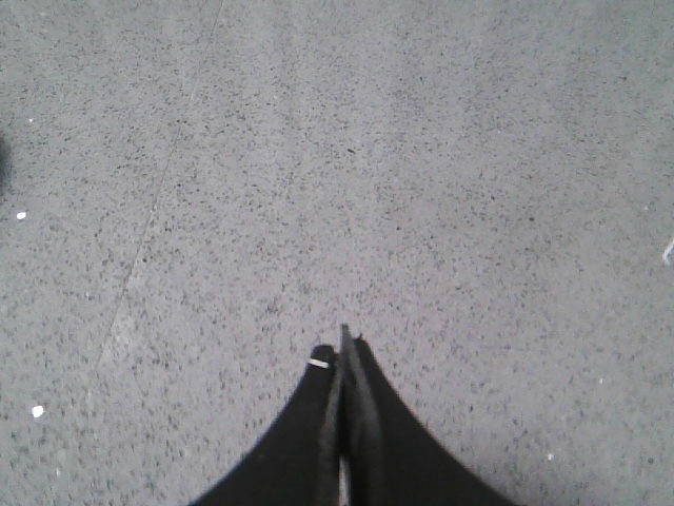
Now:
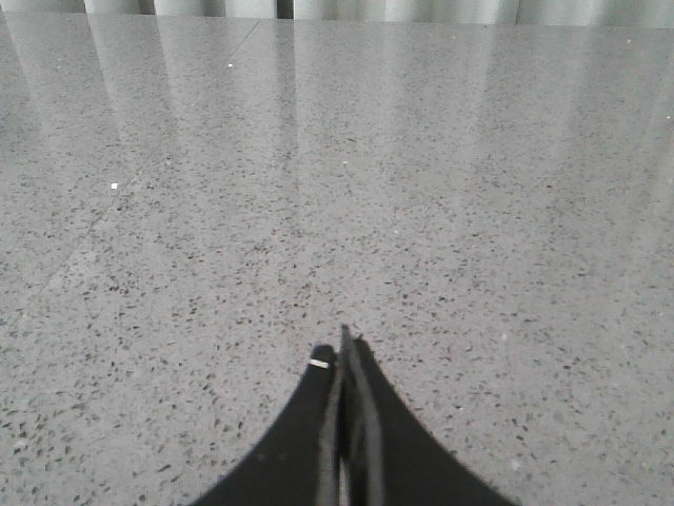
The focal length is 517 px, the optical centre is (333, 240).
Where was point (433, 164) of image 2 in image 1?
[427, 188]
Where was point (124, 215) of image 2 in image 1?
[150, 269]
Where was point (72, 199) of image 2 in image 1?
[100, 248]
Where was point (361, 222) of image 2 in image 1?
[360, 274]
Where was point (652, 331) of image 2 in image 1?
[590, 402]
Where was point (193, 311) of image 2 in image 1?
[223, 387]
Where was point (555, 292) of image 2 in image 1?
[518, 359]
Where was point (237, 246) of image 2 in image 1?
[253, 307]
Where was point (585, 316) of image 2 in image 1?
[538, 387]
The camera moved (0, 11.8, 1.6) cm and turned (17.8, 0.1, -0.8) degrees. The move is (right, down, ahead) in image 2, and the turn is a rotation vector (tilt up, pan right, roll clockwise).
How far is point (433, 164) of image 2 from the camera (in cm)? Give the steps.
In image 1: (427, 188)
Lens distortion: small
Without the rotation = (427, 188) rotated by (-17.8, -0.1, 0.8) degrees = (427, 352)
Shift in y = 352 − 164 = 188 px
Pixels from centre = 352 − 240 = 112 px
Depth = (focal length × move down − pixels from centre × move ahead) / shift = (517 × 11.8 − 112 × 1.6) / 188 = (6100.6 − 179.2) / 188 = 5921.4 / 188 = 31.5 cm
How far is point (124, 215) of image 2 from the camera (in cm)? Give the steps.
In image 1: (150, 269)
Lens distortion: small
Without the rotation = (150, 269) rotated by (-17.8, -0.1, 0.8) degrees = (135, 436)
Shift in y = 436 − 215 = 221 px
Pixels from centre = 436 − 240 = 196 px
Depth = (focal length × move down − pixels from centre × move ahead) / shift = (517 × 11.8 − 196 × 1.6) / 221 = (6100.6 − 313.6) / 221 = 5787 / 221 = 26.2 cm
